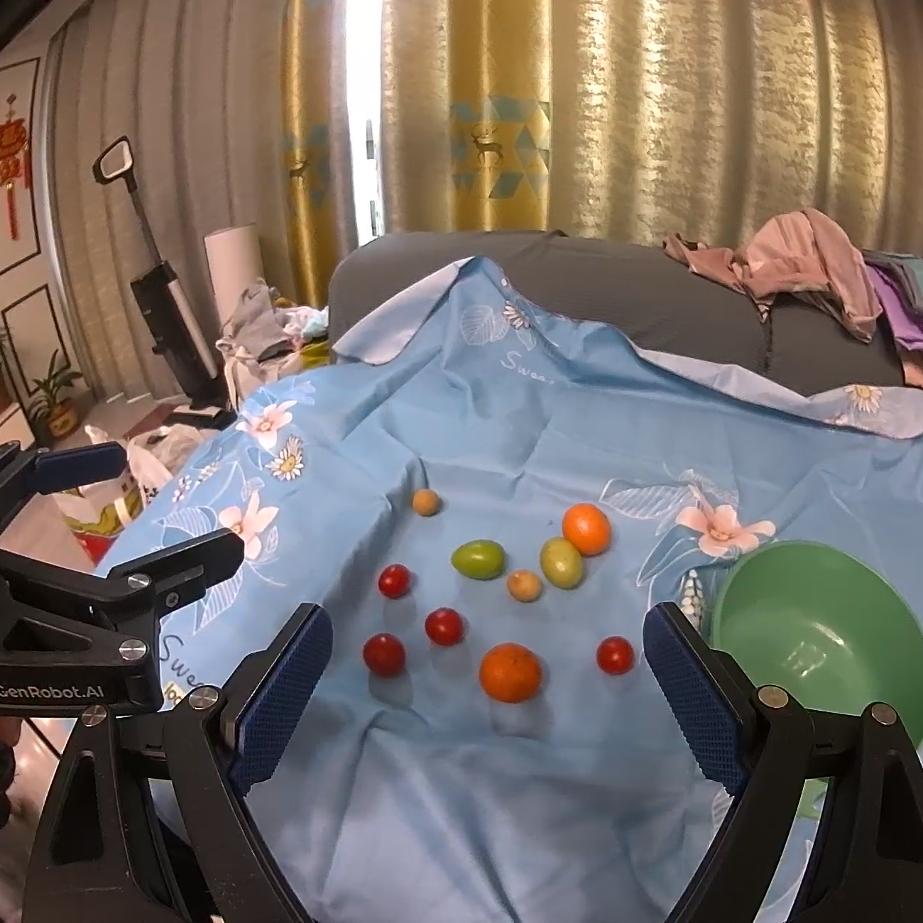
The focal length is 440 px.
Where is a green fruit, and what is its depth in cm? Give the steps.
Pixel: (479, 559)
Endpoints: (451, 559), (505, 559)
Apparent span = 505 - 451 = 54 px
True span ≈ 4.5 cm
Depth = focal length × true span / apparent span = 440 × 4.5 / 54 = 36.7 cm
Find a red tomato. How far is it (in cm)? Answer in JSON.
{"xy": [385, 655], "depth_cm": 28.6}
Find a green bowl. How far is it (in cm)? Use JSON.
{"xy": [811, 623], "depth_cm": 28.9}
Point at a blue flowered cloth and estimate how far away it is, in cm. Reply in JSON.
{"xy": [416, 799], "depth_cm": 20.3}
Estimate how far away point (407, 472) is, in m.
0.43
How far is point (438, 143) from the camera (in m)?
0.85
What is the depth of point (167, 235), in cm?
101.7
